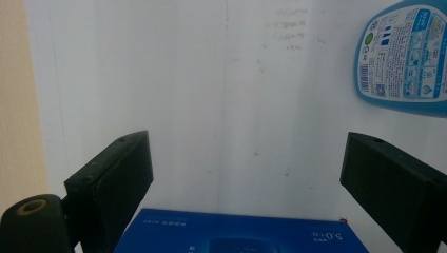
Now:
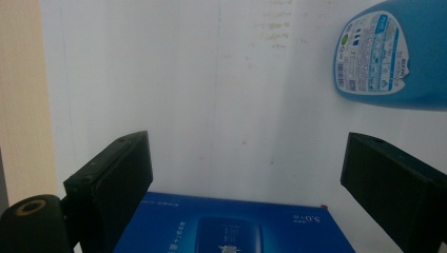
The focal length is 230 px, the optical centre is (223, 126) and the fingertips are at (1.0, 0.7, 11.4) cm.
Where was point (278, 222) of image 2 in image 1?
[298, 242]
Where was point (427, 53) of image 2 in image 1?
out of view
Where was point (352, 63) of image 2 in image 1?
[380, 65]
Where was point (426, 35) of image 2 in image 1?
out of view
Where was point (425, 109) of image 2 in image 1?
out of view
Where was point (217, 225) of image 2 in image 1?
[232, 247]
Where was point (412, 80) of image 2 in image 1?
out of view
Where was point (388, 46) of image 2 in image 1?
[433, 47]
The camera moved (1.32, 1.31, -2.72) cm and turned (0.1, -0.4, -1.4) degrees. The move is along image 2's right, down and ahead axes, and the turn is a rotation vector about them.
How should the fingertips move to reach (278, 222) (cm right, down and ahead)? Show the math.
Same point in image 1: (298, 242)
Lens distortion: small
Corrected for the turn = (298, 242) rotated by (-0.1, 0.4, 1.4) degrees = (297, 245)
Parallax in y = 245 − 222 = 23 px
Pixels from centre = 245 − 126 = 119 px
Depth = (focal length × move down − pixels from centre × move ahead) / parallax = (230 × 1.31 − 119 × (-2.72)) / 23 = (301.3 − (-323.68)) / 23 = 624.98 / 23 = 27.2 cm
Right of the camera ≈ 6.6 cm
Down from the camera ≈ 11.5 cm
Offset = (right, down, depth) − fingertips = (6.6, 11.5, 27.2) − (1.0, 0.7, 11.4) = (5.6, 10.8, 15.8) cm
If I closed now, would that point be between the fingertips? no
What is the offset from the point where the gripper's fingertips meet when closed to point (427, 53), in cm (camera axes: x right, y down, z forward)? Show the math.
Same point in image 1: out of view, so can't triangulate
Depth by eye ≈ 14.7 cm
Right of the camera ≈ 13.2 cm
Down from the camera ≈ -4.8 cm
Offset = (right, down, depth) − fingertips = (13.2, -4.8, 14.7) − (1.0, 0.7, 11.4) = (12.2, -5.5, 3.3) cm
If I closed now, would that point be between the fingertips? no
